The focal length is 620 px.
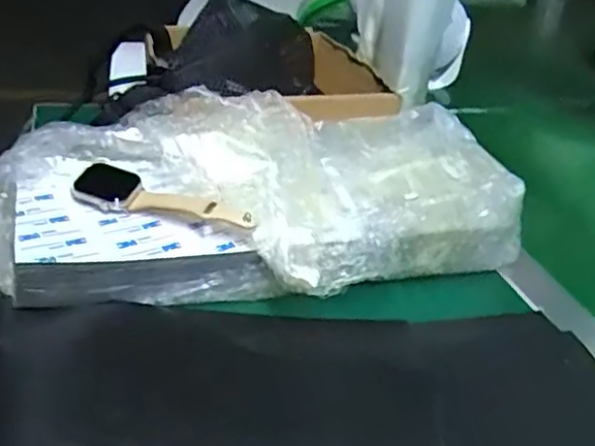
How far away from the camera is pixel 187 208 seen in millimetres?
410

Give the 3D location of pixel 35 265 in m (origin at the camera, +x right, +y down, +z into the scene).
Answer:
(-0.152, 0.025, 0.353)

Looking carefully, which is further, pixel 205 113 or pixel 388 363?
pixel 205 113

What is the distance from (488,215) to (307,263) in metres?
0.136

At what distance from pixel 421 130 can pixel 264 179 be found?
158 millimetres

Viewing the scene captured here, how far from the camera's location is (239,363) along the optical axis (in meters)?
0.362

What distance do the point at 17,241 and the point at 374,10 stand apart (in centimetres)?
44.4

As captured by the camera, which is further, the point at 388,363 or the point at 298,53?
the point at 298,53

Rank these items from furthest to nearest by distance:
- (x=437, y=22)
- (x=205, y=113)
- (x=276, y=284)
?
1. (x=437, y=22)
2. (x=205, y=113)
3. (x=276, y=284)

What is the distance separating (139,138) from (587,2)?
1705 millimetres

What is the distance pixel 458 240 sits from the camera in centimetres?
44.3

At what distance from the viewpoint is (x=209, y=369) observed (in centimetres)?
36.0

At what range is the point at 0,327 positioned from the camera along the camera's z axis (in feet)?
1.217

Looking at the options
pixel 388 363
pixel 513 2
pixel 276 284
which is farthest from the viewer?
pixel 513 2

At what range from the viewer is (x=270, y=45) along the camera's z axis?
0.517 meters

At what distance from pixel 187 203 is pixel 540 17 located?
1800 millimetres

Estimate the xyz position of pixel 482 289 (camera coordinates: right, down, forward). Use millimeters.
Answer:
(137, 49, 472)

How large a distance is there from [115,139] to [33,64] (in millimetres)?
314

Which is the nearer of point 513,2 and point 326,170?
point 326,170

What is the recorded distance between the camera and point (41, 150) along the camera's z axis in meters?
0.437

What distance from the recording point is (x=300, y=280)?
0.387 meters

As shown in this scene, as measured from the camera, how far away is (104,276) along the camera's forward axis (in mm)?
373

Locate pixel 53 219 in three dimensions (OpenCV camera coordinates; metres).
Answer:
(-0.157, -0.002, 0.393)
